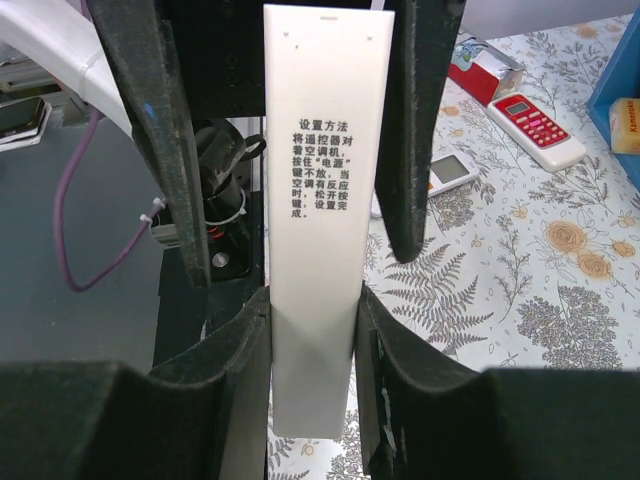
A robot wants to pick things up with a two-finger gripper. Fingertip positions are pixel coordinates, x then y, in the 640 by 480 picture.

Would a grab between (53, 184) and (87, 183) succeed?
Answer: Yes

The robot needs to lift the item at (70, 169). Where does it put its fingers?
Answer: [[54, 198], [76, 201]]

